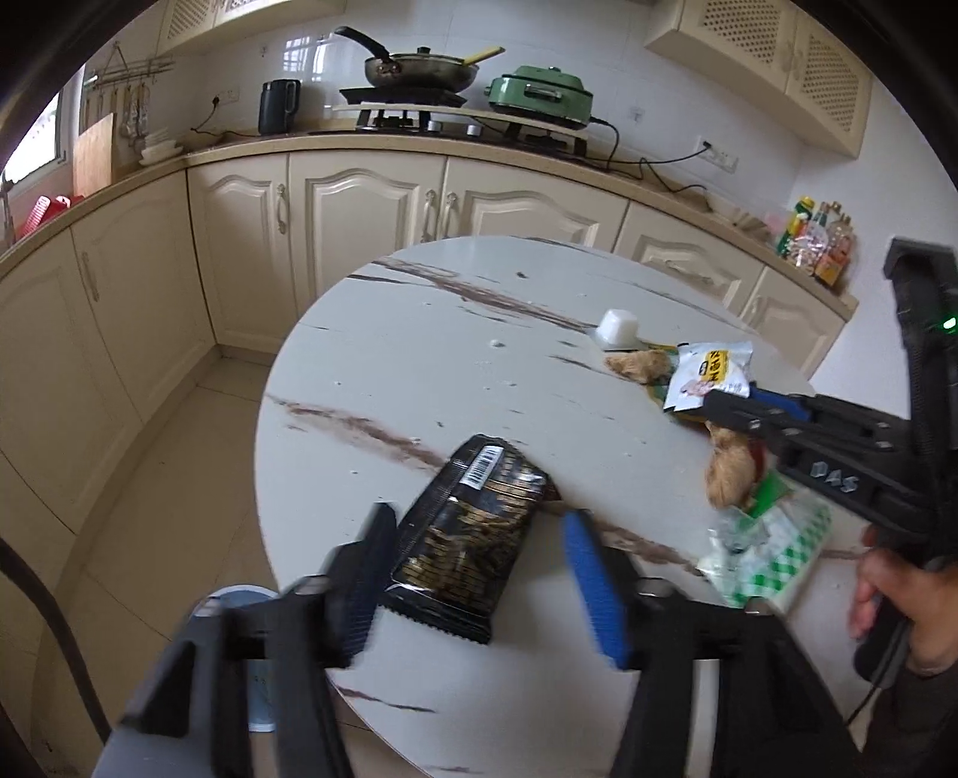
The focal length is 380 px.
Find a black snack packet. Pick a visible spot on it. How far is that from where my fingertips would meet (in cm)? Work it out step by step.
Where the fingertips would meet: at (480, 520), depth: about 13.1 cm
Black snack packet: at (472, 538), depth: about 13.9 cm
Ahead = object depth - fingertip depth = 13.9 - 13.1 = 0.8 cm
Right of the fingertips: about -0.3 cm
Down from the fingertips: about 0.9 cm
Straight-line distance = sqrt(ahead^2 + right^2 + down^2) = sqrt(0.8^2 + (-0.3)^2 + 0.9^2) = 1.2 cm
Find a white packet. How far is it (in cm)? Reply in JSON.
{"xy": [711, 371], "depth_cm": 20.9}
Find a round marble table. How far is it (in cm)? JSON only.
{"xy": [420, 371], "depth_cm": 22.4}
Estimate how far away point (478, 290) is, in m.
0.31
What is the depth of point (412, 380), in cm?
21.8
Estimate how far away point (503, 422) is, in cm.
20.7
